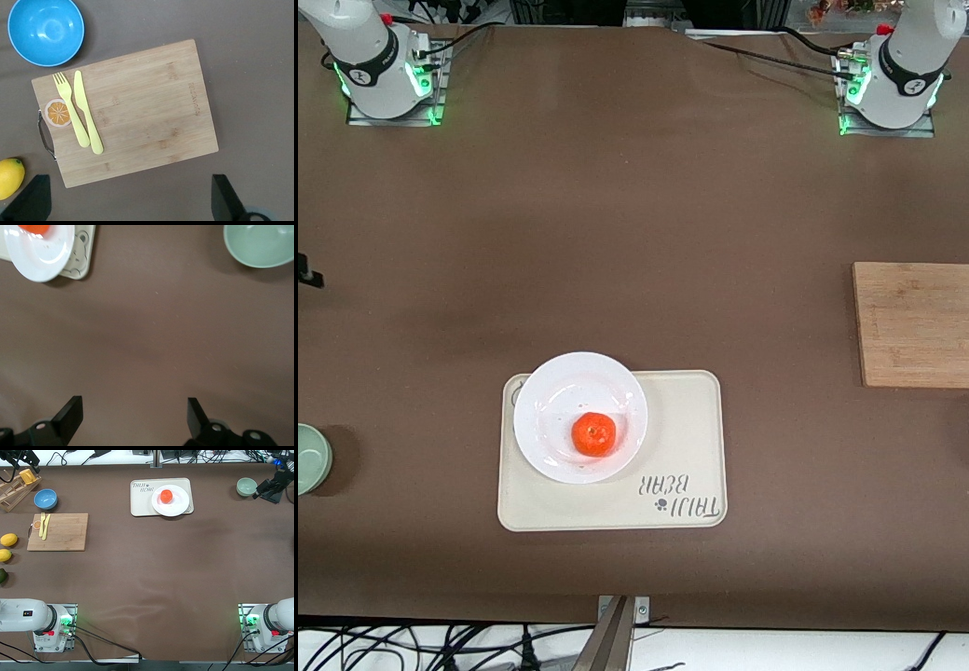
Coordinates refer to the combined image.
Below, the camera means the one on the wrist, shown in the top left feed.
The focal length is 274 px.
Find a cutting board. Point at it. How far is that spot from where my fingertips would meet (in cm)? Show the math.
Where the fingertips would meet: pixel (131, 180), depth ≈ 16.4 cm
Cutting board: pixel (139, 108), depth ≈ 54.4 cm
Ahead = object depth − fingertip depth = 54.4 − 16.4 = 38.0 cm
Right of the fingertips ≈ -0.9 cm
Down from the fingertips ≈ 0.1 cm
Total distance = √(ahead² + right² + down²) = √(38.0² + (-0.9)² + 0.1²) = 38.0 cm
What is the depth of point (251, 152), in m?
0.577
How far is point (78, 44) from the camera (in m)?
0.493
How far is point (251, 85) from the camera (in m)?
0.557
